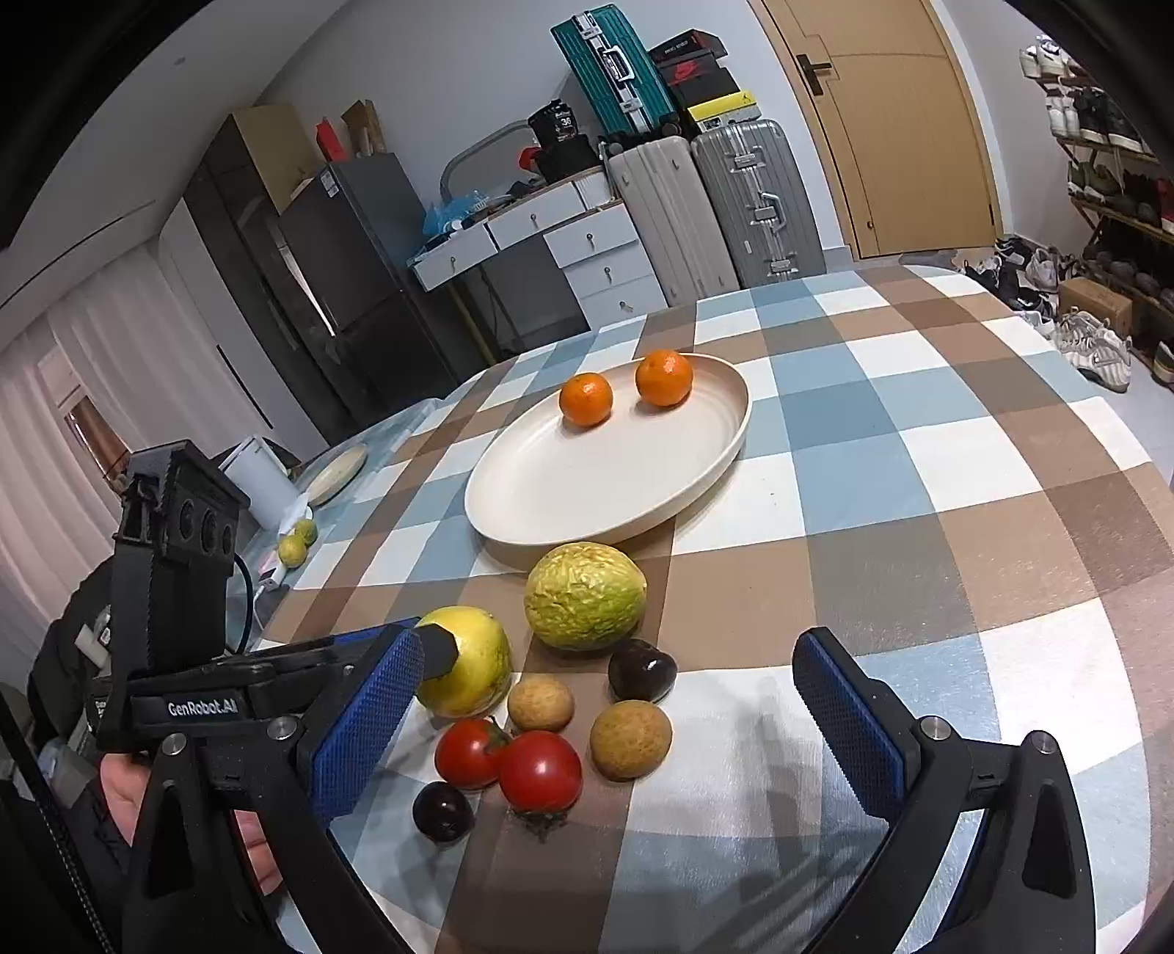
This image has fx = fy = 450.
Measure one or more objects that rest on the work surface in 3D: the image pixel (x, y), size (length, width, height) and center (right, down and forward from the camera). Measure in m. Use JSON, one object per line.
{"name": "red tomato", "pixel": [540, 772], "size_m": [0.028, 0.026, 0.027], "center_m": [-0.015, 0.105, 0.134]}
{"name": "dark purple grape", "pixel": [441, 812], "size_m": [0.025, 0.018, 0.020], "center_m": [-0.056, 0.132, 0.134]}

